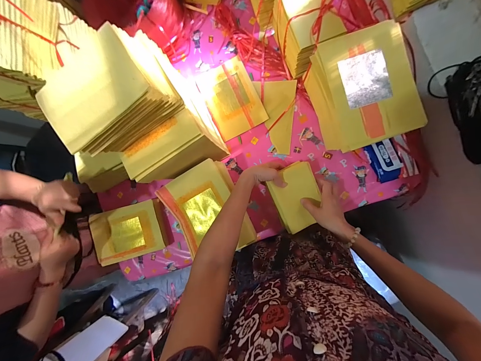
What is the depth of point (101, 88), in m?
0.270
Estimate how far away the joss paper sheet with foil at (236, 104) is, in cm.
65.9
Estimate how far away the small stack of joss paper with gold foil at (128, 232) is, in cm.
67.5
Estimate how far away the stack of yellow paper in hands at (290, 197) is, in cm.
53.2
